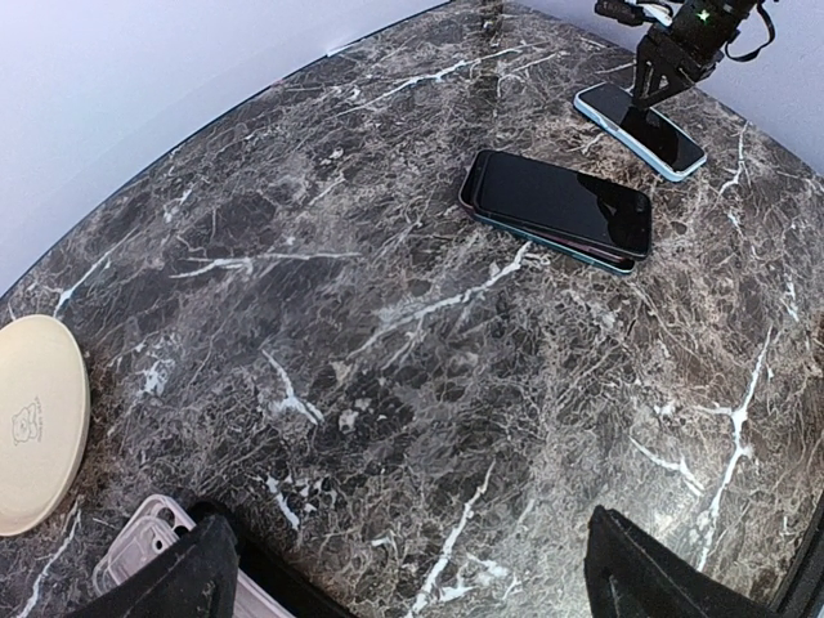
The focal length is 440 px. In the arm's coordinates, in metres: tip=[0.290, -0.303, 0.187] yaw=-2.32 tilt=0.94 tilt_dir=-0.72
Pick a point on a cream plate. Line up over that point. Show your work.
Cream plate: pixel (44, 383)
Going straight down, the gripper lands at: (423, 543)
Error right in the picture ≈ -0.330 m
Error up in the picture ≈ 0.098 m
Picture right, in the arm's axes = (cos(yaw), sin(yaw)) = (cos(-2.32), sin(-2.32)) = (-0.681, -0.732)
Picture up, in the arm's axes = (-sin(yaw), cos(yaw)) = (0.732, -0.681)
Move = error right * picture right + error up * picture up = -0.330 * (-0.681, -0.732) + 0.098 * (0.732, -0.681) = (0.296, 0.175) m
New position = tip + move = (0.290, -0.303) + (0.296, 0.175) = (0.586, -0.128) m
Length of the move = sqrt(0.296^2 + 0.175^2) = 0.344 m
Lined up before moving (within 0.02 m)? 0.344 >= 0.02, so no
